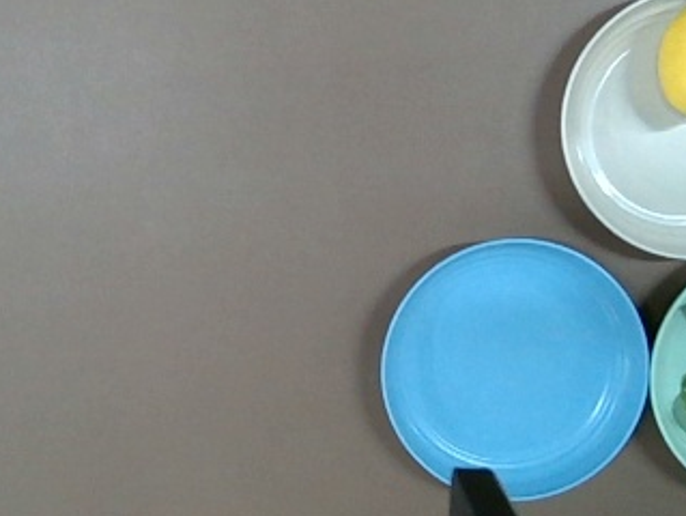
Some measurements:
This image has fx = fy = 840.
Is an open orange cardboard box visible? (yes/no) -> no
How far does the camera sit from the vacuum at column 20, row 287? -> not in this picture
For this image, determine the depth of the empty blue plate at column 515, row 370. -> 65.8 cm
Tell me the distance from the viewpoint to the spot at pixel column 396, row 400. -> 64.6 cm
